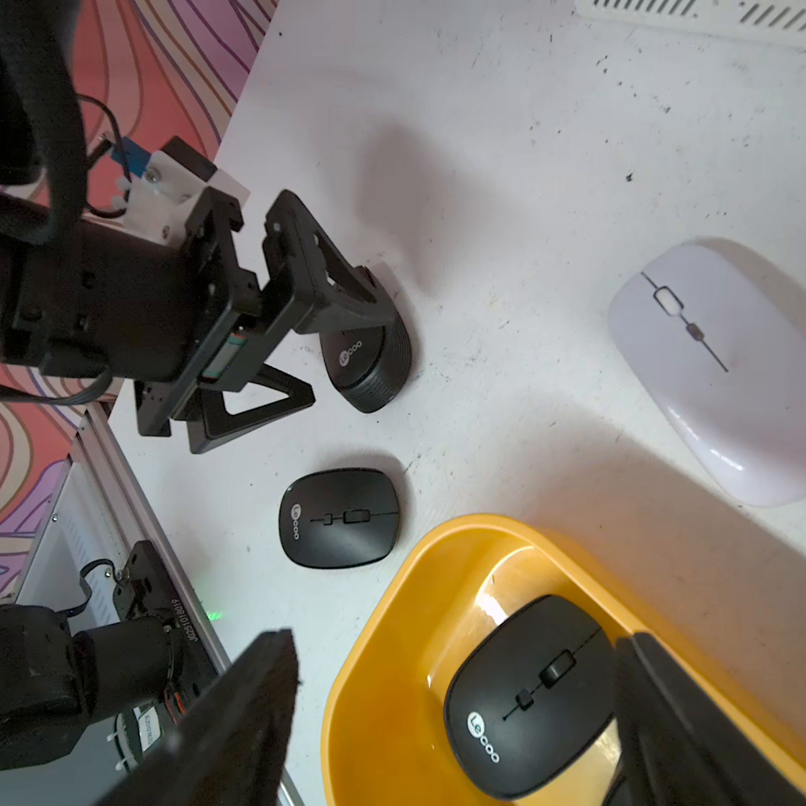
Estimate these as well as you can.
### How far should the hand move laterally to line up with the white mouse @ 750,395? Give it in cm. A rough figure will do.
Estimate: 12 cm to the right.

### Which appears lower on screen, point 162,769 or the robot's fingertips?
In the 2D image, point 162,769 appears lower than the robot's fingertips.

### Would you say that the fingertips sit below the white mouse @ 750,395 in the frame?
Yes.

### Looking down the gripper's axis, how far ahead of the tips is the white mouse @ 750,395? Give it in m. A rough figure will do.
Looks like 0.11 m.

